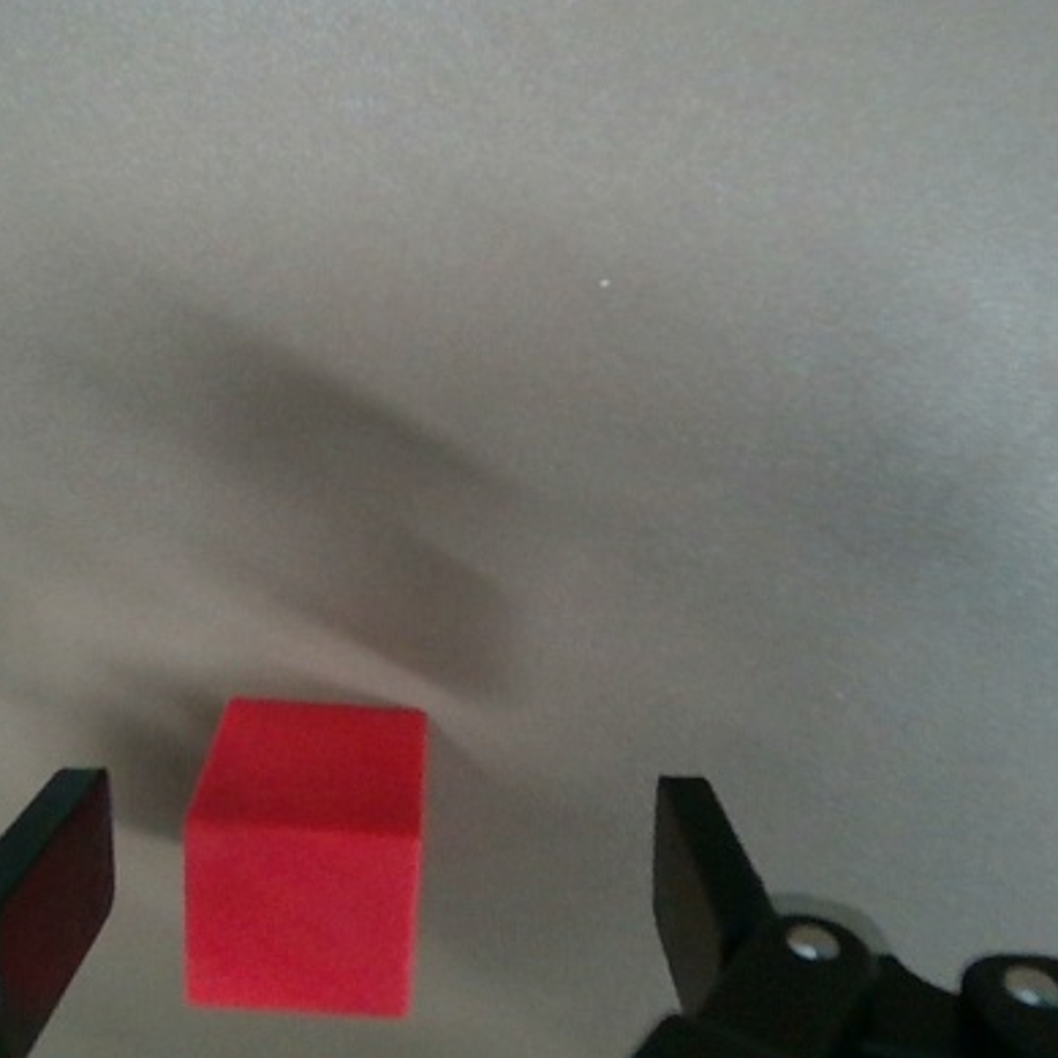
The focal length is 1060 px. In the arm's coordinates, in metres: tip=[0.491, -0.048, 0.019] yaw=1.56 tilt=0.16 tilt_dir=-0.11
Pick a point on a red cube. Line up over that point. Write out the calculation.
Red cube: pixel (303, 893)
Spot straight below the gripper: (382, 853)
Error right in the picture ≈ -0.010 m
Error up in the picture ≈ 0.004 m
Picture right, in the arm's axes = (cos(yaw), sin(yaw)) = (cos(1.56), sin(1.56)) = (0.011, 1.000)
Picture up, in the arm's axes = (-sin(yaw), cos(yaw)) = (-1.000, 0.011)
Move = error right × picture right + error up × picture up = -0.010 × (0.011, 1.000) + 0.004 × (-1.000, 0.011) = (-0.004, -0.010) m
New position = tip + move = (0.491, -0.048) + (-0.004, -0.010) = (0.487, -0.058) m
Length of the move = √((-0.004)² + (-0.010)²) = 0.011 m
Lined up before moving (within 0.02 m)? 0.011 < 0.02, so yes
